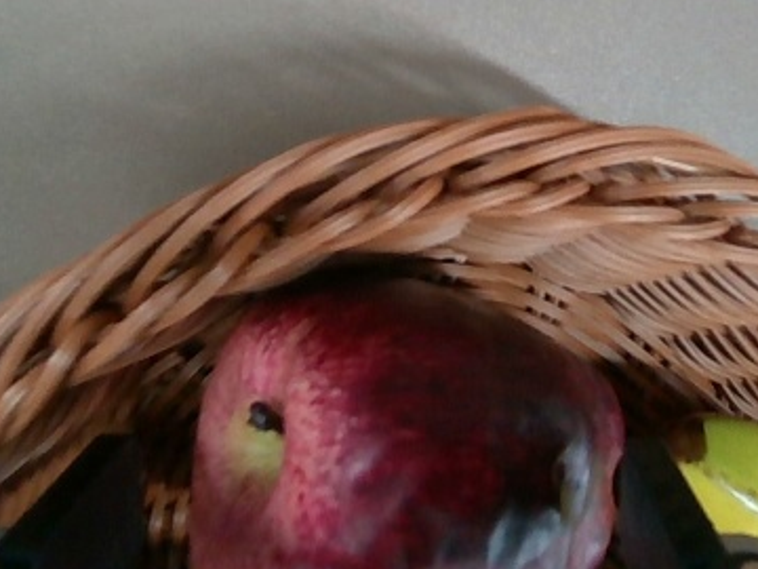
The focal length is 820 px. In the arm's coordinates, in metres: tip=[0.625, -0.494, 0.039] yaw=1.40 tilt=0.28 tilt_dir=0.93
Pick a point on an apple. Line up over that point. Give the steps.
Apple: at (409, 456)
Spot straight below the gripper: (380, 484)
Gap right in the picture: about -0.001 m
Gap up in the picture: about 0.025 m
Picture right, in the arm's axes = (cos(yaw), sin(yaw)) = (cos(1.40), sin(1.40)) = (0.170, 0.985)
Picture up, in the arm's axes = (-sin(yaw), cos(yaw)) = (-0.985, 0.170)
Move = gap right * picture right + gap up * picture up = -0.001 * (0.170, 0.985) + 0.025 * (-0.985, 0.170) = (-0.025, 0.003) m
Target = tip + move = (0.625, -0.494) + (-0.025, 0.003) = (0.600, -0.491) m
Length of the move = sqrt((-0.025)^2 + 0.003^2) = 0.025 m
Lined up already (within 0.02 m)? 0.025 >= 0.02, so no
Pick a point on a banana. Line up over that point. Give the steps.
Banana: at (754, 483)
Spot straight below the gripper: (380, 484)
Gap right in the picture: about 0.083 m
Gap up in the picture: about -0.012 m
Picture right, in the arm's axes = (cos(yaw), sin(yaw)) = (cos(1.40), sin(1.40)) = (0.170, 0.985)
Picture up, in the arm's axes = (-sin(yaw), cos(yaw)) = (-0.985, 0.170)
Move = gap right * picture right + gap up * picture up = 0.083 * (0.170, 0.985) + (-0.012) * (-0.985, 0.170) = (0.026, 0.080) m
Target = tip + move = (0.625, -0.494) + (0.026, 0.080) = (0.651, -0.414) m
Length of the move = sqrt(0.026^2 + 0.080^2) = 0.084 m
Lined up already (within 0.02 m)? 0.084 >= 0.02, so no
